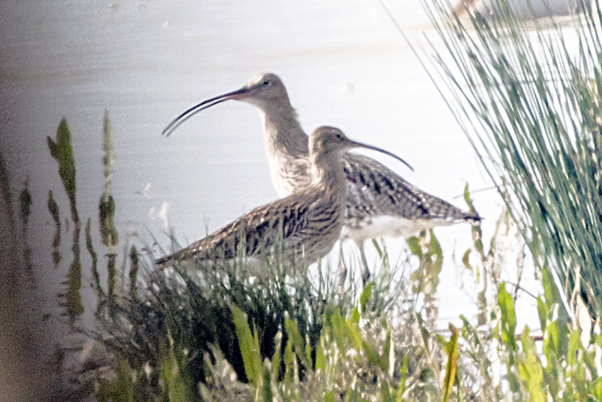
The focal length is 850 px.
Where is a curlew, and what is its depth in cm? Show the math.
Location: (362, 173)
Edge pixels: (216, 96), (477, 224)
Size in pixels = sqrt((477 - 216)^2 + (224 - 96)^2) = 291 px
True size ≈ 40.0 cm
Distance = focal length * true size / size in pixels = 850 * 40.0 / 291 = 116.8 cm
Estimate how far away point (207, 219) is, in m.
1.189
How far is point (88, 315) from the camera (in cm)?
126.1
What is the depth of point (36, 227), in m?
1.265
